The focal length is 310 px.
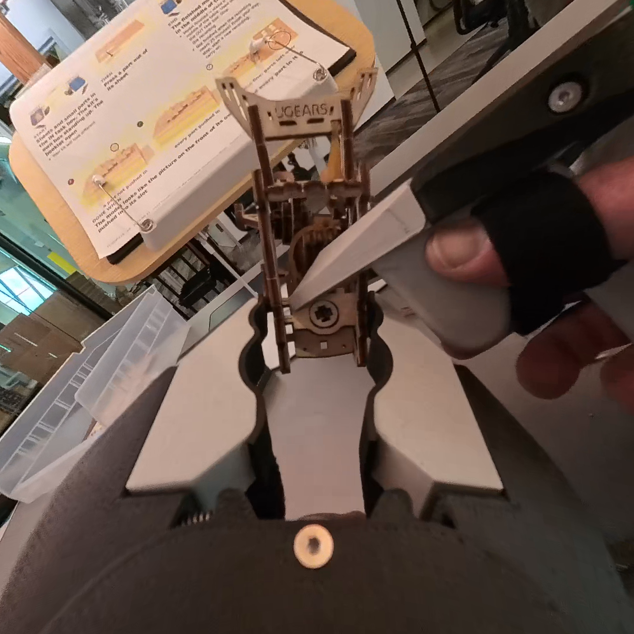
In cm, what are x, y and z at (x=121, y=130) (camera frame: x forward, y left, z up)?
(31.0, 18.9, 17.9)

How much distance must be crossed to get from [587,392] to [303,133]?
0.179 meters

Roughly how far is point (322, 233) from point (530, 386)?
101mm

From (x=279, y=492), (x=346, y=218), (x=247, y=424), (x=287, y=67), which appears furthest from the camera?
(x=287, y=67)

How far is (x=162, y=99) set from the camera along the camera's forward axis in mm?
311

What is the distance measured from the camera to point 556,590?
4.6cm

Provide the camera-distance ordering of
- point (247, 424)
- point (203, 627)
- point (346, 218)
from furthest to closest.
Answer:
point (346, 218) → point (247, 424) → point (203, 627)

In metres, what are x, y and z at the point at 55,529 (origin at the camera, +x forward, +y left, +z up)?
(0.053, 0.046, -0.037)

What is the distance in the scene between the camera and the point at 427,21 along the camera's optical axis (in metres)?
5.089

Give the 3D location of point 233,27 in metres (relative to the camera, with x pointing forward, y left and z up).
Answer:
(0.317, 0.081, 0.280)

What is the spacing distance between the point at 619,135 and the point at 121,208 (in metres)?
0.332

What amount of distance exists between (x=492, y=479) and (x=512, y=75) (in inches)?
27.02

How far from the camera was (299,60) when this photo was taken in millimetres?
291

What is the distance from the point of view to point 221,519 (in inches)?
2.12

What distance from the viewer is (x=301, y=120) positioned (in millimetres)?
117

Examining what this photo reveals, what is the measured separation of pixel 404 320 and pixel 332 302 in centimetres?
3.4

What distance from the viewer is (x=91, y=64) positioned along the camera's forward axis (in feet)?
1.105

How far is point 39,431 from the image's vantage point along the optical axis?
474 millimetres

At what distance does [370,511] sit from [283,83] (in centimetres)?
34.3

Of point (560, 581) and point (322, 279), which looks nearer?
point (560, 581)

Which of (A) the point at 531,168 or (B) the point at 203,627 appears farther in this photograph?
(A) the point at 531,168

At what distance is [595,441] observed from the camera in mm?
140

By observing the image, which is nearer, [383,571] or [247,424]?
[383,571]
